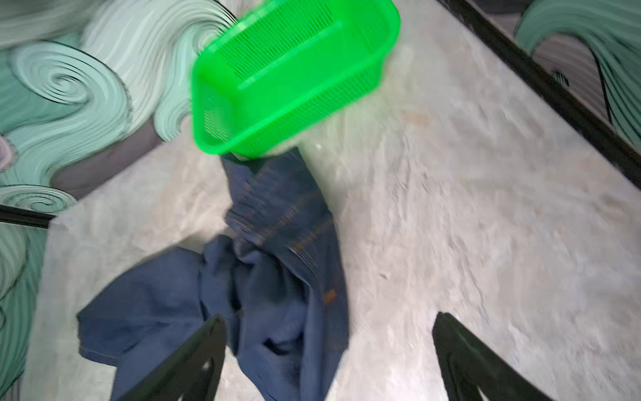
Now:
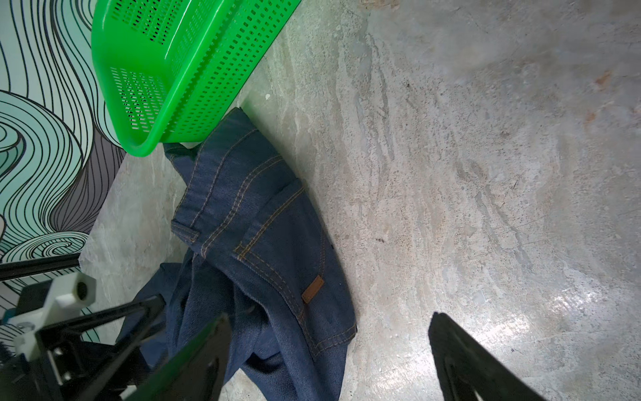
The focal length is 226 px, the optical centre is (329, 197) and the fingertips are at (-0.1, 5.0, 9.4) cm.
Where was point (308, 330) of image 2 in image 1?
[324, 325]
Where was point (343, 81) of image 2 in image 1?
[380, 157]
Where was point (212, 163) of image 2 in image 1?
[273, 178]
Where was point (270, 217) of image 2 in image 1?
[317, 230]
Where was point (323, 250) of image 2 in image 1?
[337, 271]
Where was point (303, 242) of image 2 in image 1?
[329, 258]
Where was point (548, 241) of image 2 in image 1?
[499, 303]
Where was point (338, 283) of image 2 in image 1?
[344, 301]
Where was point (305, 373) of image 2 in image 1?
[316, 358]
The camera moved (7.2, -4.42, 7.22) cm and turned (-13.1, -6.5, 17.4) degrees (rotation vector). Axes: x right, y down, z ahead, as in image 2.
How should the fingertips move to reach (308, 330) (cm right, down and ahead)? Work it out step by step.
Same point in image 1: (324, 325)
Lens distortion: small
Without the rotation = (324, 325) rotated by (13.1, 6.5, -17.4) degrees = (377, 258)
Disparity in y = 258 − 330 = -72 px
Pixels from centre = 258 − 197 = 61 px
Depth = (focal length × move down − pixels from centre × move ahead) / disparity = (226 × (-4.42) − 61 × 7.22) / (-72) = (-998.92 − 440.42) / (-72) = -1439.34 / (-72) = 20.0 cm
Right of the camera ≈ -1.9 cm
Down from the camera ≈ 11.1 cm
Offset = (right, down, depth) − fingertips = (-1.9, 11.1, 20.0) − (-0.1, 5.0, 9.4) = (-1.8, 6.1, 10.6) cm
Between the fingers? no
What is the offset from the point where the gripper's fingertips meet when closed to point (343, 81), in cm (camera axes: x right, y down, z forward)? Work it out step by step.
Same point in image 1: (380, 157)
Lens distortion: small
Without the rotation = (380, 157) rotated by (13.1, 6.5, -17.4) degrees = (388, 79)
Disparity in x = 388 − 343 = 45 px
Pixels from centre = 388 − 329 = 59 px
Depth = (focal length × move right − pixels from centre × move ahead) / disparity = (226 × 7.2 − 59 × 7.22) / 45 = (1627.2 − 425.98) / 45 = 1201.22 / 45 = 26.7 cm
Right of the camera ≈ 1.6 cm
Down from the camera ≈ -12.9 cm
Offset = (right, down, depth) − fingertips = (1.6, -12.9, 26.7) − (-0.1, 5.0, 9.4) = (1.7, -17.9, 17.3) cm
Between the fingers? no
